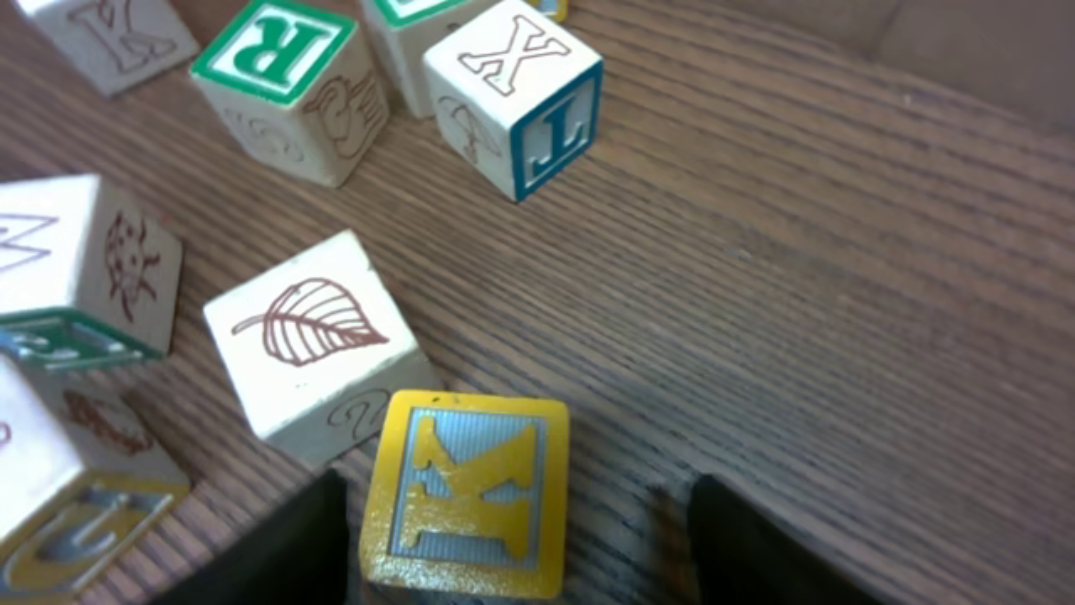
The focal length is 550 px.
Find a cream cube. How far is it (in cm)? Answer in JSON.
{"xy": [323, 353], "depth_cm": 9.1}
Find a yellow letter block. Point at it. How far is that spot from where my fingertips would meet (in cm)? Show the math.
Where the fingertips would meet: at (531, 500), depth ≈ 9.5 cm
Yellow letter block: at (464, 523), depth ≈ 7.9 cm
Forward = object depth - fingertip depth = 7.9 - 9.5 = -1.6 cm
Right of the fingertips ≈ -1.0 cm
Down from the fingertips ≈ -0.3 cm
Straight-line distance = sqrt(forward^2 + right^2 + down^2) = sqrt((-1.6)^2 + (-1.0)^2 + (-0.3)^2) = 1.9 cm
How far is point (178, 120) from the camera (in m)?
0.155
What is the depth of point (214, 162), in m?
0.148
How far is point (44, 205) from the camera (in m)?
0.106
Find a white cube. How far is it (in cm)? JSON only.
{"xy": [516, 73], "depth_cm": 11.6}
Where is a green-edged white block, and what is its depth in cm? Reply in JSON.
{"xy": [393, 32], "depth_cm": 12.4}
